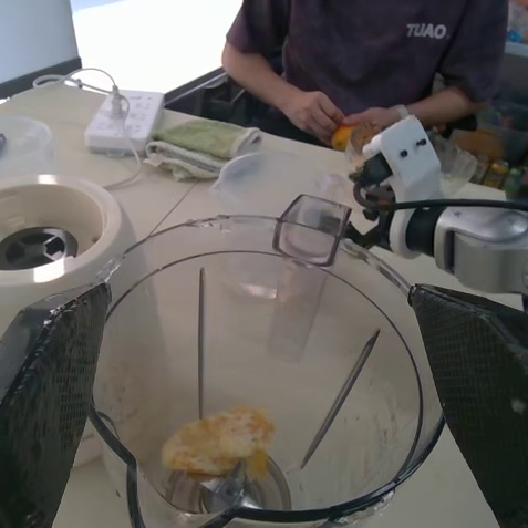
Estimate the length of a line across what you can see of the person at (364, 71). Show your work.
Real size ≈ 58.2 cm
Endpoints: (226, 71), (499, 71)
Size in pixels = 499 - 226 = 273 px
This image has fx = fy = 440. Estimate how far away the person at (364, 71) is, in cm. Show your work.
Distance from the camera = focal length × real size / size in pixels = 440 × 58.2 / 273 = 93.8 cm
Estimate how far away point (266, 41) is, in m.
0.973
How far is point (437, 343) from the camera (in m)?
0.089
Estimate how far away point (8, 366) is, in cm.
6.2
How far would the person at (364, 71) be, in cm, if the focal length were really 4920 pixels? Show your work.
Distance from the camera = focal length × real size / size in pixels = 4920 × 58.2 / 273 = 1048.9 cm
